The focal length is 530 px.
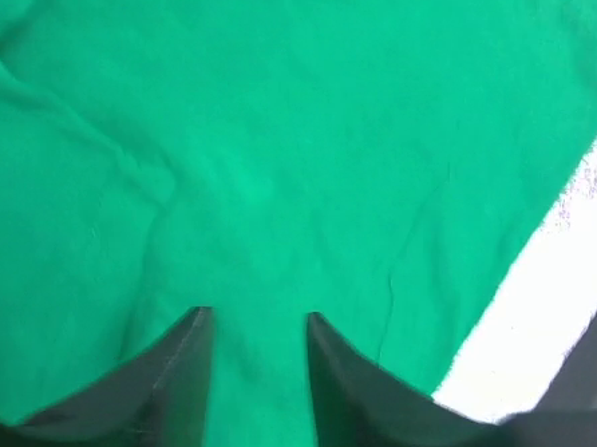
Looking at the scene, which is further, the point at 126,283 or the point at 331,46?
the point at 331,46

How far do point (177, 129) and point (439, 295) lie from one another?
0.156m

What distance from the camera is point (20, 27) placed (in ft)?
0.526

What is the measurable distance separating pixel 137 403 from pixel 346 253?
0.167 meters

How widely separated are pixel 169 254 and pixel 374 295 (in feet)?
0.335

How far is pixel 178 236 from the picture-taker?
19.7cm

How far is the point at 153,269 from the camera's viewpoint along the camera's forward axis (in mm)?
194

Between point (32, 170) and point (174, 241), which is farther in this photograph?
point (174, 241)

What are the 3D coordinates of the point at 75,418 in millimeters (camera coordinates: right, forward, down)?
(-31, 70, 27)

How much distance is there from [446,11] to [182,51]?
0.121 m

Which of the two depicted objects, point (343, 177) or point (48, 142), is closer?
point (48, 142)

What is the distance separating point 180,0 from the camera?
0.605ft

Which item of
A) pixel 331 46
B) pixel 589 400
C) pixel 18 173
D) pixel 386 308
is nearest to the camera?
pixel 18 173

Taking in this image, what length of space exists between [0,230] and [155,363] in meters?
0.100

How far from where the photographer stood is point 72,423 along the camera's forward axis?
0.218 feet

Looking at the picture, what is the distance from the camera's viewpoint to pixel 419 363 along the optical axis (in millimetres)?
271

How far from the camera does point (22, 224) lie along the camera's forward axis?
168mm

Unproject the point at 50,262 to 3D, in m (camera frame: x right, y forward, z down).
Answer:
(-0.085, 0.174, 0.013)

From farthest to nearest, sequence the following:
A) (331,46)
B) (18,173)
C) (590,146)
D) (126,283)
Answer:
(590,146), (331,46), (126,283), (18,173)

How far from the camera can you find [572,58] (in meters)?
0.281

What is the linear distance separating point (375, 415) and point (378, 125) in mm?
174

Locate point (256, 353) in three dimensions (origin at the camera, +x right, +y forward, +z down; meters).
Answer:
(-0.018, 0.223, 0.056)

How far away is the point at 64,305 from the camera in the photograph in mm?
178
